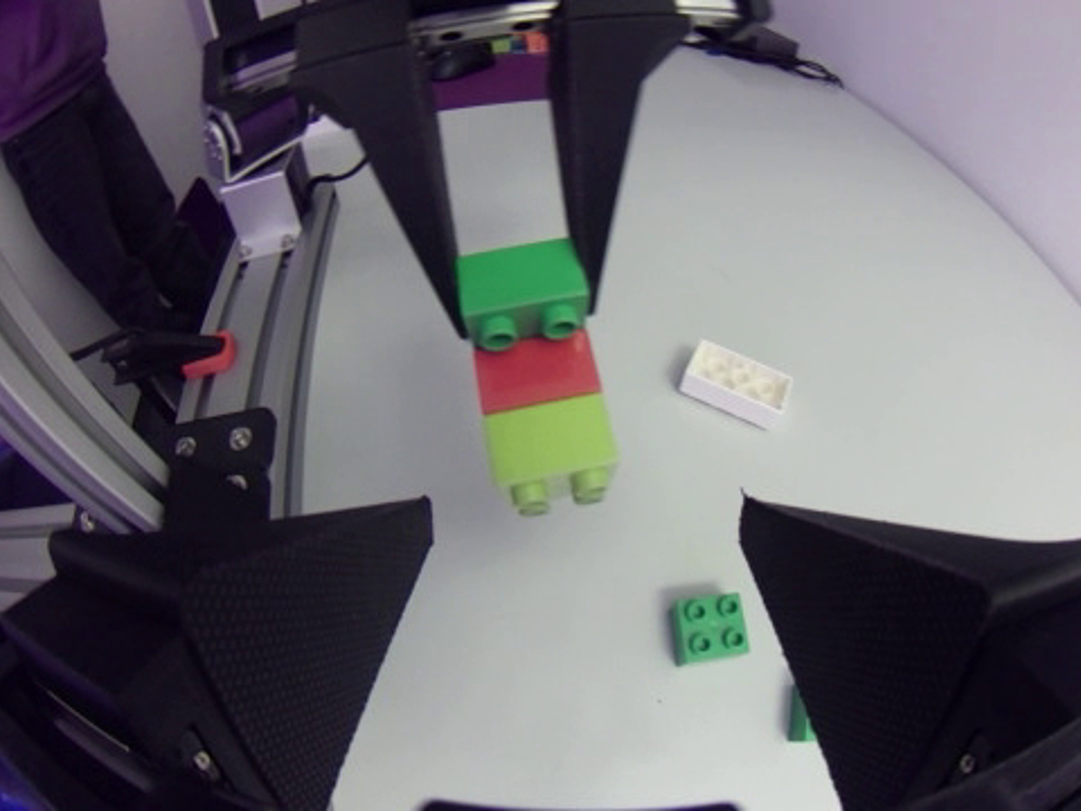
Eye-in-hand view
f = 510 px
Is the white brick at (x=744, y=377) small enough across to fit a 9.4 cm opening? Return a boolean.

true

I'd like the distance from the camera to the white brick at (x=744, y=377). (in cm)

Depth: 30.6 cm.

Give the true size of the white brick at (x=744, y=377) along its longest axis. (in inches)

Best guess, 2.6 in.

